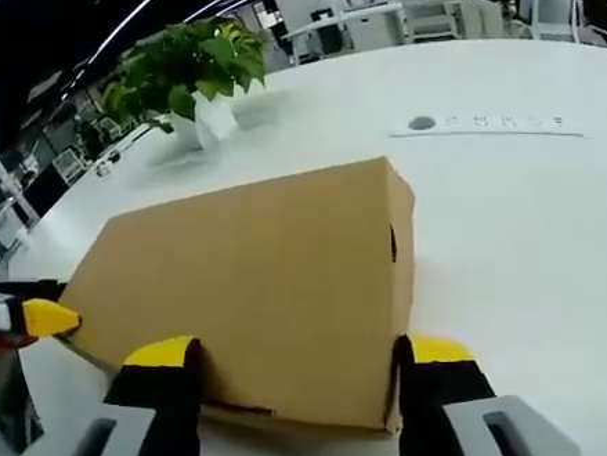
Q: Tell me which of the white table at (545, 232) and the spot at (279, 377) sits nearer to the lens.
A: The spot at (279, 377) is the nearer one.
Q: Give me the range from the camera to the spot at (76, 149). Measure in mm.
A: 3830 millimetres from the camera.
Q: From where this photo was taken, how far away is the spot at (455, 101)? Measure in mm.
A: Depth: 380 millimetres.
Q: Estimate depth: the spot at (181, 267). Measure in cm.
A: I'd estimate 16 centimetres.
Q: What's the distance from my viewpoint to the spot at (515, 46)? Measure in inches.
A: The depth is 20 inches.
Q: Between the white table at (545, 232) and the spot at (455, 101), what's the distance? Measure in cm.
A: That's roughly 28 centimetres.
